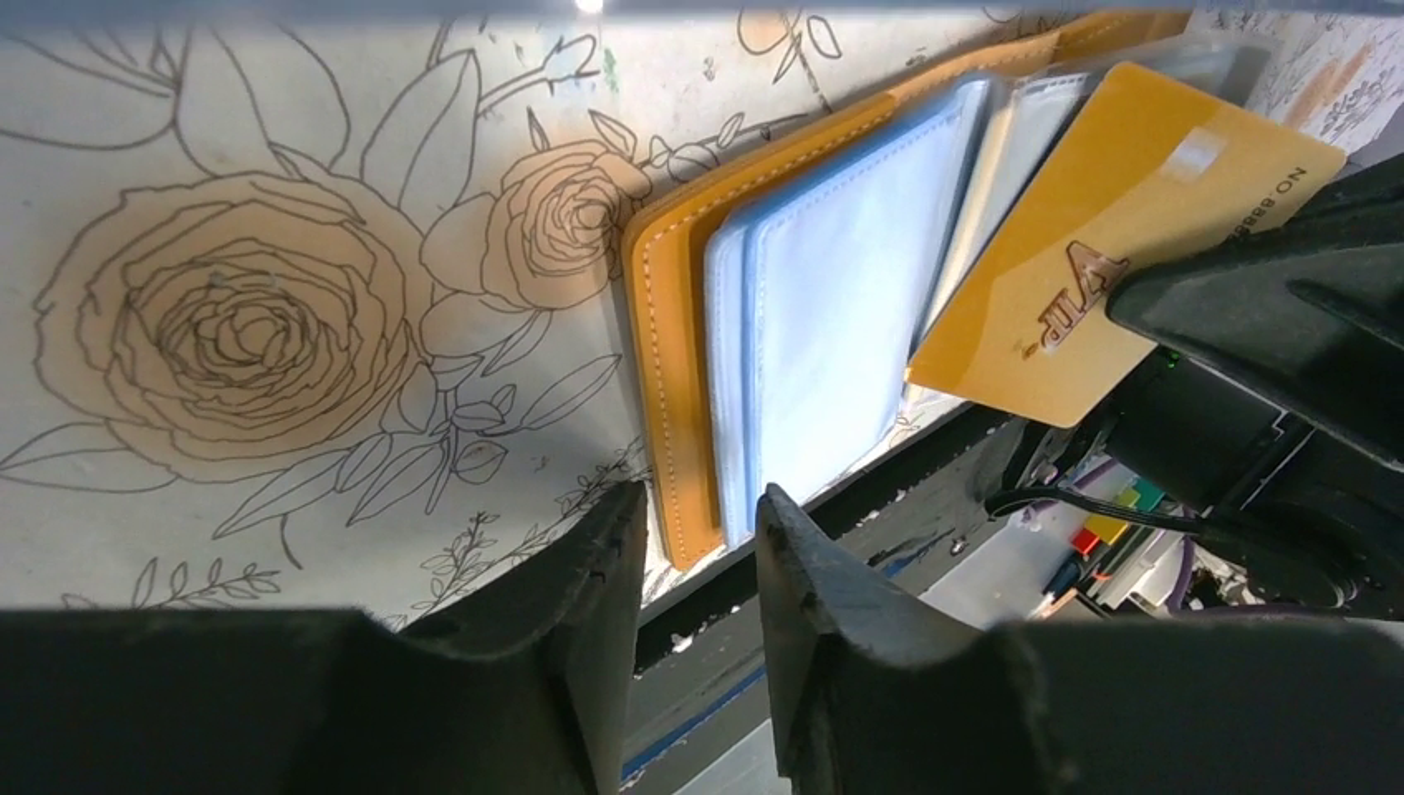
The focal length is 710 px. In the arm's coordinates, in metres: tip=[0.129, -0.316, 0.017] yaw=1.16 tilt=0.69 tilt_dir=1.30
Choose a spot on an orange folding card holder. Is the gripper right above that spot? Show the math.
Orange folding card holder: at (669, 231)
Spot straight below the gripper: (683, 482)
Gap right in the picture ~ -0.002 m
Gap up in the picture ~ 0.061 m
Picture right, in the arm's axes = (cos(yaw), sin(yaw)) = (cos(1.16), sin(1.16)) = (0.399, 0.917)
Picture up, in the arm's axes = (-sin(yaw), cos(yaw)) = (-0.917, 0.399)
Move = gap right * picture right + gap up * picture up = -0.002 * (0.399, 0.917) + 0.061 * (-0.917, 0.399) = (-0.057, 0.023) m
Target = tip + move = (0.129, -0.316) + (-0.057, 0.023) = (0.072, -0.293) m
Length of the move = sqrt((-0.057)**2 + 0.023**2) = 0.061 m
Lined up (within 0.02 m)? 0.061 >= 0.02, so no
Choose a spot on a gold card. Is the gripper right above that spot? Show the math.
Gold card: at (1173, 173)
Spot straight below the gripper: (683, 482)
Gap right in the picture ~ 0.106 m
Gap up in the picture ~ 0.050 m
Picture right, in the arm's axes = (cos(yaw), sin(yaw)) = (cos(1.16), sin(1.16)) = (0.399, 0.917)
Picture up, in the arm's axes = (-sin(yaw), cos(yaw)) = (-0.917, 0.399)
Move = gap right * picture right + gap up * picture up = 0.106 * (0.399, 0.917) + 0.050 * (-0.917, 0.399) = (-0.004, 0.117) m
Target = tip + move = (0.129, -0.316) + (-0.004, 0.117) = (0.125, -0.199) m
Length of the move = sqrt((-0.004)**2 + 0.117**2) = 0.117 m
Lined up (within 0.02 m)? 0.117 >= 0.02, so no
